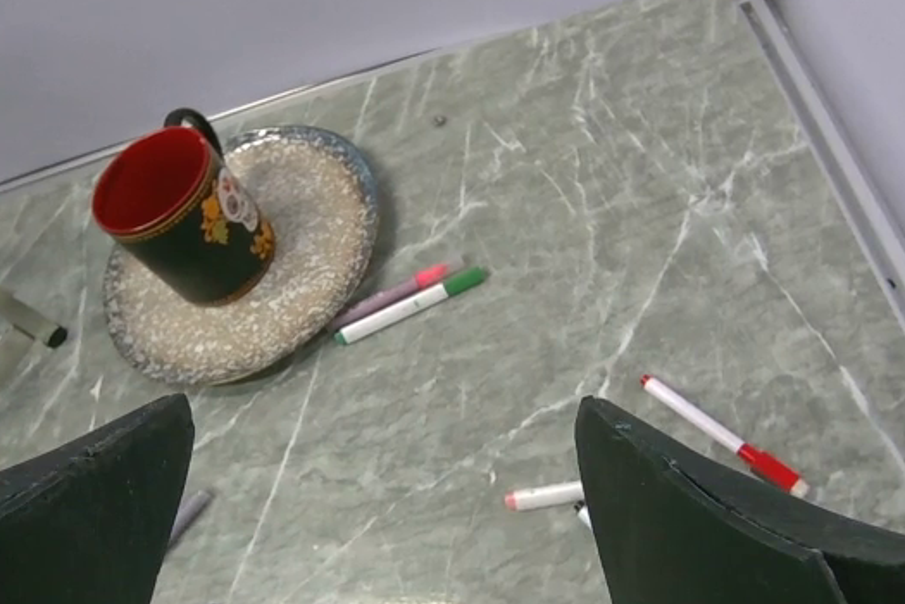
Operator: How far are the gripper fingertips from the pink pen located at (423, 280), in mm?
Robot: 384 millimeters
